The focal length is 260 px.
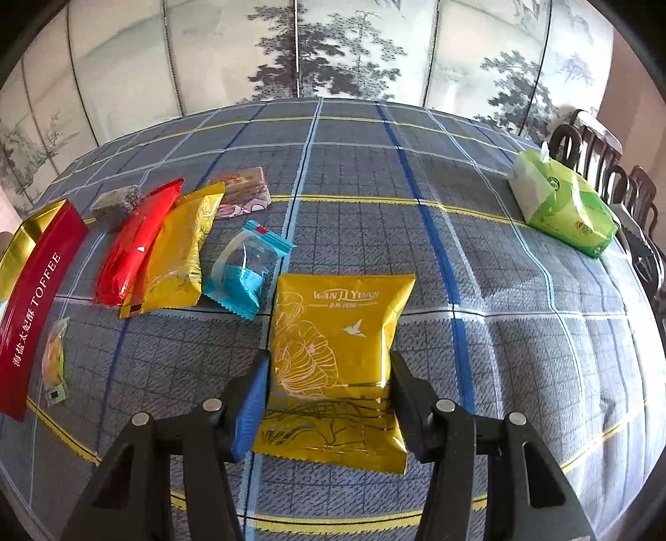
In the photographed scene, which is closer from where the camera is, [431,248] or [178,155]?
[431,248]

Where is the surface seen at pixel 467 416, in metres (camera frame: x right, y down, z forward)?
(0.044, 0.041, 0.065)

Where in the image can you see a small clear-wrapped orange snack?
[56, 358]

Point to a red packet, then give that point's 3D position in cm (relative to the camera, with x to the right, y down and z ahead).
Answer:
(133,246), at (-13.3, -2.8, 13.7)

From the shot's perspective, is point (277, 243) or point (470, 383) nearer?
point (470, 383)

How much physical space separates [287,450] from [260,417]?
0.063 ft

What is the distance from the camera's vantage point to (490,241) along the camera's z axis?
0.583 ft

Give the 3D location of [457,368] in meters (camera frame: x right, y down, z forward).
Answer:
(0.068, 0.043, 0.118)

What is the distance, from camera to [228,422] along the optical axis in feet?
0.220

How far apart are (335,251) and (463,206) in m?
0.134

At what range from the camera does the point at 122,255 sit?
0.136m

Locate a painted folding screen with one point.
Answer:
(333, 50)

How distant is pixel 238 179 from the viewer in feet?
0.596

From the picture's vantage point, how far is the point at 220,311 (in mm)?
140

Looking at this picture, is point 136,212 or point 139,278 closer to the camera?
point 139,278

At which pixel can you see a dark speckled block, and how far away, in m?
(117, 204), 0.159 m

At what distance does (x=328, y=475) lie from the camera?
0.299 feet

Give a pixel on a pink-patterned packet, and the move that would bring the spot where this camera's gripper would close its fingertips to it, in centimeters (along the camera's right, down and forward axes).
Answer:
(246, 192), offset (-6.3, -10.8, 4.7)

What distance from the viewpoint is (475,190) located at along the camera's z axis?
8.74 inches

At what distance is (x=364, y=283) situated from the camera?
0.394ft

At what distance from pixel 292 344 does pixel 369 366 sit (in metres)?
0.034

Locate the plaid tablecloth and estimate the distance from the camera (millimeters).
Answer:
[500,333], 129 millimeters

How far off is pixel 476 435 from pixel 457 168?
0.282 m
